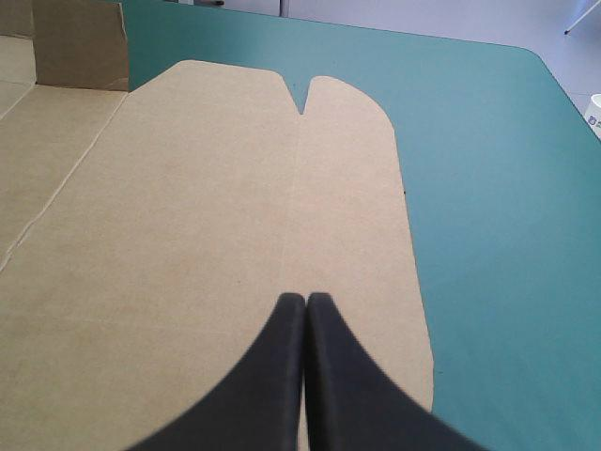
Forward gap along the gripper's axis between gripper tips and the lid @ (236,188)? Reply in plain English.
Answer:
Something like 272 millimetres.
In the photo, does the lid @ (236,188) appear to the left of the hand? (Y/N)
Answer:
Y
